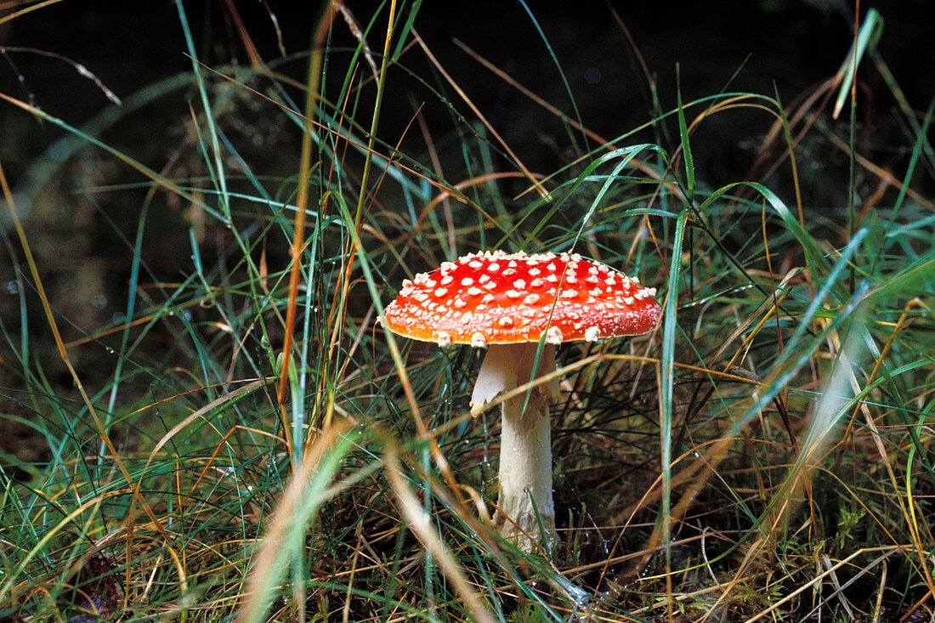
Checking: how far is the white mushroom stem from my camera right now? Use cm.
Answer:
31.0
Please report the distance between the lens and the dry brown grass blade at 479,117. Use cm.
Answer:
34.7
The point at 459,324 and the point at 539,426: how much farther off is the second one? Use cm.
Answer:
5.1
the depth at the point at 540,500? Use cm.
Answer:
31.4
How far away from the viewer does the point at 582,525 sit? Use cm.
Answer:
32.0
